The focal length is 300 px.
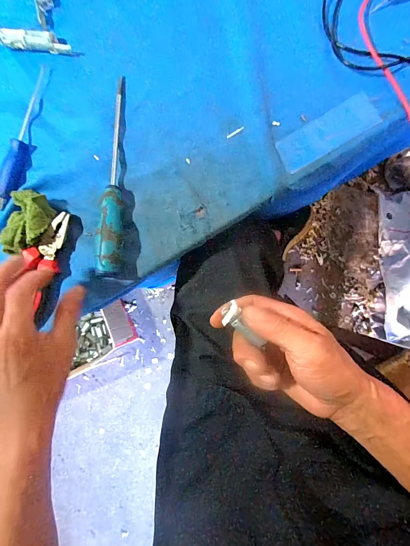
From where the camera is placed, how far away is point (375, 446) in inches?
10.30

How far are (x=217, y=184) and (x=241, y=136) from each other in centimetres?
6.2

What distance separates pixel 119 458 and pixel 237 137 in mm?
1051

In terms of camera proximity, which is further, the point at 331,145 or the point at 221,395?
the point at 221,395

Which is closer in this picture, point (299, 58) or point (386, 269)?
point (299, 58)

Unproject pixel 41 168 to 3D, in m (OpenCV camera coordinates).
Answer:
(-0.212, -0.135, 0.398)

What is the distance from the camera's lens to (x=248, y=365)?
263 mm

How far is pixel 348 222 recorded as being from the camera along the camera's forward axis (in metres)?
0.93

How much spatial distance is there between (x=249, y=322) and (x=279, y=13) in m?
0.37

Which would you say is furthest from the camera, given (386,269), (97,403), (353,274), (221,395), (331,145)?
(97,403)

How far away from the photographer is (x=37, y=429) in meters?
0.28

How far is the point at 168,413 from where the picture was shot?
16.89 inches

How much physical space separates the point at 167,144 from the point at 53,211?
165 mm

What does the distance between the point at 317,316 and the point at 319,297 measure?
0.196 ft

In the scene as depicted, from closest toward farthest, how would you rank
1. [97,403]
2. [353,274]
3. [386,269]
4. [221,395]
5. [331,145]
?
1. [331,145]
2. [221,395]
3. [386,269]
4. [353,274]
5. [97,403]

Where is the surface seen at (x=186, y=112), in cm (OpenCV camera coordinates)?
(-2.2, -19.6, 37.8)

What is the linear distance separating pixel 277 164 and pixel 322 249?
664 mm

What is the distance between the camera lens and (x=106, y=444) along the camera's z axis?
3.287 ft

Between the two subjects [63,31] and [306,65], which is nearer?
[306,65]

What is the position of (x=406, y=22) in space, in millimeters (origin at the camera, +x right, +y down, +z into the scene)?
(223, -277, 340)

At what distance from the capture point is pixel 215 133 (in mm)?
366

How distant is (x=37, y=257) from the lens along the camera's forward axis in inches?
14.39

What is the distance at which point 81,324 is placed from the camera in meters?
0.99
